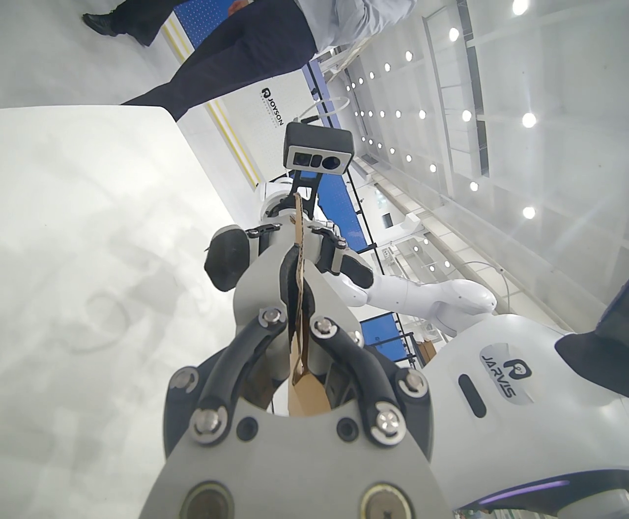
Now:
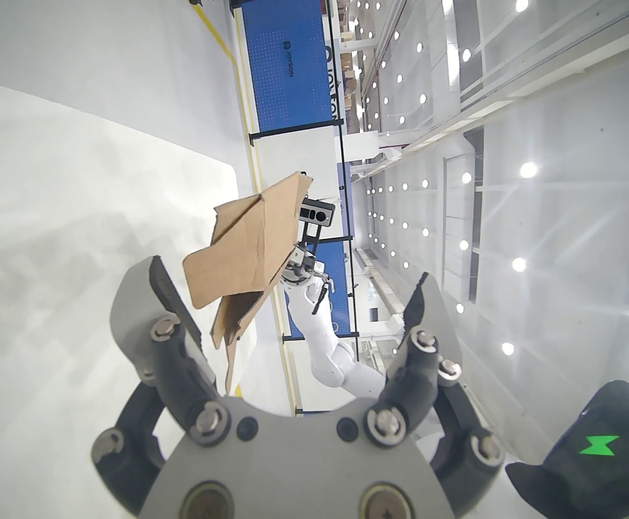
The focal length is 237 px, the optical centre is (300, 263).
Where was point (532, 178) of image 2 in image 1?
[526, 13]
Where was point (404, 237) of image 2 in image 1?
[400, 127]
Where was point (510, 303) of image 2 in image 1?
[526, 166]
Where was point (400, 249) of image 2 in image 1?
[398, 143]
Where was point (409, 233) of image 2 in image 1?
[404, 121]
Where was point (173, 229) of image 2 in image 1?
[112, 208]
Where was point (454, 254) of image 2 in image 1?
[457, 129]
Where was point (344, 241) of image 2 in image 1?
hidden
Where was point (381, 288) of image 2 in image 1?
[388, 192]
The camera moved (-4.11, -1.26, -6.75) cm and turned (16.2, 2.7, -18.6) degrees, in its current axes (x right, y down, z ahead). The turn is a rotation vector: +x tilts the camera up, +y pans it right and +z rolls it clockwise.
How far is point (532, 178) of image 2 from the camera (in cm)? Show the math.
In image 1: (526, 13)
Lens distortion: too large to triangulate
Depth ~ 307.0 cm
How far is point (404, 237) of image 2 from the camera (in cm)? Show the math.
In image 1: (400, 127)
Lens distortion: small
Corrected for the turn = (400, 127) rotated by (-16.2, -2.7, 18.6) degrees = (403, 238)
Parallax in x = 403 - 404 = -1 px, too small to triangulate
Depth ~ 657.3 cm
